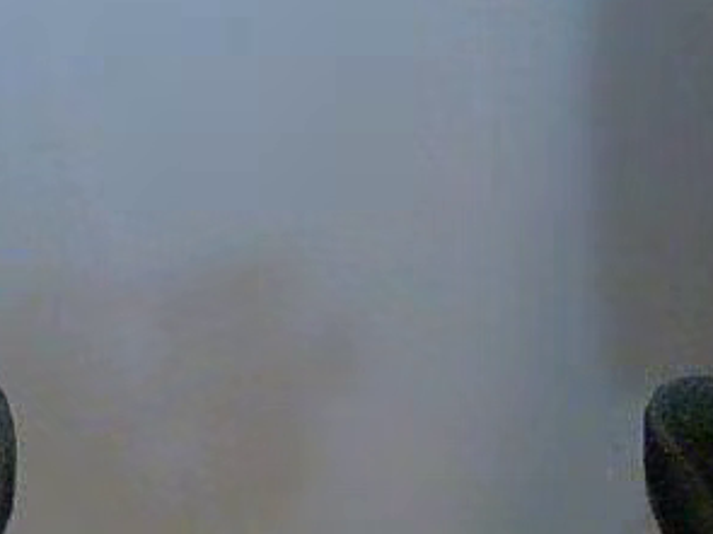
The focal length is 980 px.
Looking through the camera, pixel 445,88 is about 45.8 cm away.
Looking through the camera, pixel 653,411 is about 10.4 cm away.
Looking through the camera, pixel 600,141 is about 47.9 cm away.
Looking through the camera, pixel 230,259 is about 51.8 cm away.
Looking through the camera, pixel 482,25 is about 43.9 cm away.
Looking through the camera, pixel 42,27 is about 43.1 cm away.
